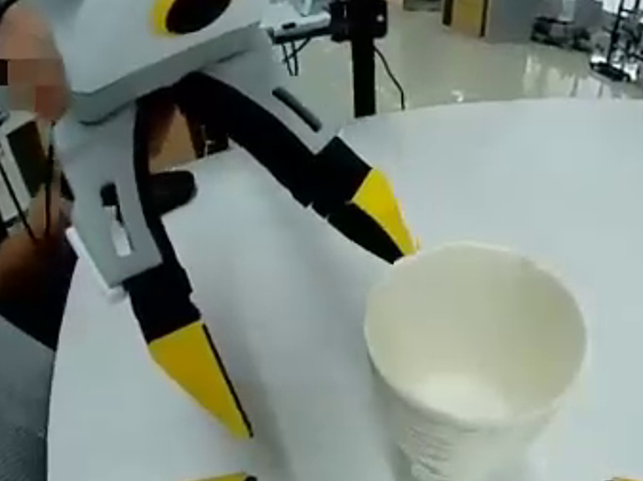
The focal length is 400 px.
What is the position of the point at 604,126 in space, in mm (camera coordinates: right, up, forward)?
(433, 201, 503)

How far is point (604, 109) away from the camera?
562 mm

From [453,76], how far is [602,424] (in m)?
3.06

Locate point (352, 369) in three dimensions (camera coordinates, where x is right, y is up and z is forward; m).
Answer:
(0.018, -0.082, 0.244)

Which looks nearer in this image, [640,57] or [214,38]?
[214,38]

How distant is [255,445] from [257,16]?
217mm

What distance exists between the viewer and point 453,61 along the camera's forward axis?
3.17 metres

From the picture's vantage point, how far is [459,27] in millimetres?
4167

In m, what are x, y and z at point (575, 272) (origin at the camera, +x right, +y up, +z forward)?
(0.206, -0.023, 0.278)

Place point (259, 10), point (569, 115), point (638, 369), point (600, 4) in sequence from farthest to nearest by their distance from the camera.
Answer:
point (600, 4) → point (569, 115) → point (638, 369) → point (259, 10)

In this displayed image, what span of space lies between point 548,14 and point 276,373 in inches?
205.61

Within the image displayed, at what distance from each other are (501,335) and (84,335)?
0.33m

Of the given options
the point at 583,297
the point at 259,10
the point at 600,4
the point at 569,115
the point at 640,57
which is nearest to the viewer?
the point at 259,10

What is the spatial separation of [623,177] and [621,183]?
0.02 metres

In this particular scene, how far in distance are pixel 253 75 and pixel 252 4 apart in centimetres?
4.6

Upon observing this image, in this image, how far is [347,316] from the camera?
27.9cm

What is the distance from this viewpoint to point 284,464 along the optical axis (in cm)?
20.2

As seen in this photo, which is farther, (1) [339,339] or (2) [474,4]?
(2) [474,4]

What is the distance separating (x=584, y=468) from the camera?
0.531 ft

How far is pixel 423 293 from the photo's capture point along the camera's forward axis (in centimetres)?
14.7

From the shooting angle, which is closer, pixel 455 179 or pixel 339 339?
pixel 339 339

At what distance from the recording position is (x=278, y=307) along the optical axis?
0.29 meters

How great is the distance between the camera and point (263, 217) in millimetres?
386
